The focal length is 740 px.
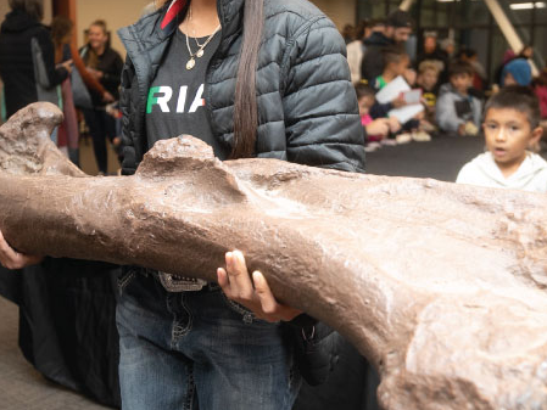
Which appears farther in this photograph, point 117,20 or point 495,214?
point 117,20

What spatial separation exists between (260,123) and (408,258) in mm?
377

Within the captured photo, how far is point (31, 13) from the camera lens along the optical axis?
4.38 m

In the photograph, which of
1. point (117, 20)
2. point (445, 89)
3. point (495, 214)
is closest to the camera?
point (495, 214)

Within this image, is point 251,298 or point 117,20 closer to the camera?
point 251,298

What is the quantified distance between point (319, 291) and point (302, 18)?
467mm

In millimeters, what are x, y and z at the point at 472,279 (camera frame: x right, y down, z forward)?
(213, 79, 814)

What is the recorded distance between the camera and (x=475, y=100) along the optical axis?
20.1 feet

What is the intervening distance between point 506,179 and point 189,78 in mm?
1483

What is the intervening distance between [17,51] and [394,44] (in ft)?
8.71

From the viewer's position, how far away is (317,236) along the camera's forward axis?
2.91 feet

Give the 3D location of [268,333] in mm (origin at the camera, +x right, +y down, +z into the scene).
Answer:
(-9, 199, 1150)

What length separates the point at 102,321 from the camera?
2.58 m

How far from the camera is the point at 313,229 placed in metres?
0.90

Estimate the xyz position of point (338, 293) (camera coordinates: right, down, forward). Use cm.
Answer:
(7, 10, 85)

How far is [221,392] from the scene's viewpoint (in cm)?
114

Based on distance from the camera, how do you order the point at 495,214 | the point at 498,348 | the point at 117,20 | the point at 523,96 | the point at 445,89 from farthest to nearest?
the point at 117,20
the point at 445,89
the point at 523,96
the point at 495,214
the point at 498,348

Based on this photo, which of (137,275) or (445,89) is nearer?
(137,275)

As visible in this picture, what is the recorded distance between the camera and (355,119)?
1162 millimetres

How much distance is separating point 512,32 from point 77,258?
53.0ft

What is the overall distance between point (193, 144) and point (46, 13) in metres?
10.3

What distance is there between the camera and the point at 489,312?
752 mm

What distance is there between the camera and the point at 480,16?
16.2 m
